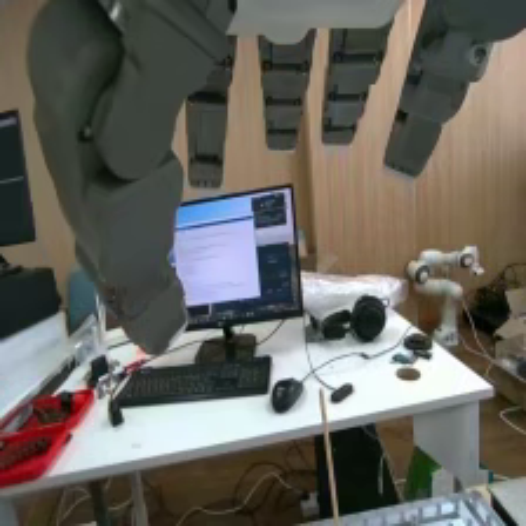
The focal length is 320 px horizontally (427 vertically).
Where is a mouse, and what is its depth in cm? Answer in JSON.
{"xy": [285, 393], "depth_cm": 78.1}
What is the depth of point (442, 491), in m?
1.036
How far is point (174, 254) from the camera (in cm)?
107.9
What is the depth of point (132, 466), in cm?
69.5
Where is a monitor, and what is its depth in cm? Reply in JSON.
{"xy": [235, 259], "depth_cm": 105.9}
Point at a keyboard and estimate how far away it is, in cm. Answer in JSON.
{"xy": [149, 386], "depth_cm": 93.8}
